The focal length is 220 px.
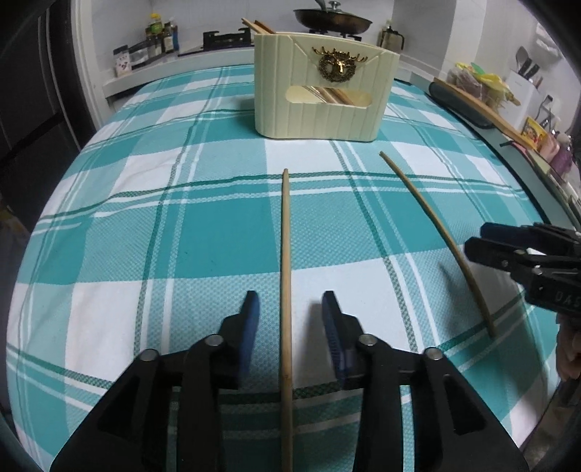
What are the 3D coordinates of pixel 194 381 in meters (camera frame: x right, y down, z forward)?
(-0.029, 0.044, 0.056)

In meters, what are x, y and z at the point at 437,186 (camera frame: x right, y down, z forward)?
(0.177, -0.063, 0.217)

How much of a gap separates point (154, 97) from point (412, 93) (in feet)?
2.264

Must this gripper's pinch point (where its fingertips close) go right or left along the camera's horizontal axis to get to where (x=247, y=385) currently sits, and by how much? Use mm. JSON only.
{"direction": "left", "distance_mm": 23}

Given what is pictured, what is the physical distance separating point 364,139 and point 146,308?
11.26 inches

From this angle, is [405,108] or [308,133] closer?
[308,133]

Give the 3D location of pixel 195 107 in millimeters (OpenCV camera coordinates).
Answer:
(-157, -224, 306)

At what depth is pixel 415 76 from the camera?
0.515 meters

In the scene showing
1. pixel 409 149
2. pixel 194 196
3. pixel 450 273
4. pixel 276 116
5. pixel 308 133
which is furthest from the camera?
pixel 409 149

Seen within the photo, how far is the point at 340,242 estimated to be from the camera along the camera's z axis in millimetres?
163

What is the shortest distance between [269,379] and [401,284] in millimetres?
108

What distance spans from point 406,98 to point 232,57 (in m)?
0.483

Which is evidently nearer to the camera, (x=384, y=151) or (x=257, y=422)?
(x=257, y=422)

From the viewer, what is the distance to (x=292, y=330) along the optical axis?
0.125 meters

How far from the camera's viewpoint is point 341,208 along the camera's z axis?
0.600ft

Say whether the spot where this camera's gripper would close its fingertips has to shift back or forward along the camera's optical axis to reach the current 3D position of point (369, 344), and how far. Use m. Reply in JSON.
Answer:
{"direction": "back", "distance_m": 0.055}

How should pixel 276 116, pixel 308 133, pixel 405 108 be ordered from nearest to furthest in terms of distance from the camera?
1. pixel 276 116
2. pixel 308 133
3. pixel 405 108

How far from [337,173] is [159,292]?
7.30 inches

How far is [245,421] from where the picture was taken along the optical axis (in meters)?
0.091

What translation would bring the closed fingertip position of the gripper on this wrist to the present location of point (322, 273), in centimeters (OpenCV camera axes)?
(2.3, -1.2, 1.7)

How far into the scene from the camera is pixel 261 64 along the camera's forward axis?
172 mm

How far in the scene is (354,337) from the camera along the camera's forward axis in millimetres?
82

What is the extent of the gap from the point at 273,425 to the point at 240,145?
256mm

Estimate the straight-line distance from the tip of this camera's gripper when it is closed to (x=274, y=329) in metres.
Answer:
0.020

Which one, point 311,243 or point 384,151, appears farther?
point 384,151

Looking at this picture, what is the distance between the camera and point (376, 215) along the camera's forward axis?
18.1cm

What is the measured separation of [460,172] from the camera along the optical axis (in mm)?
246
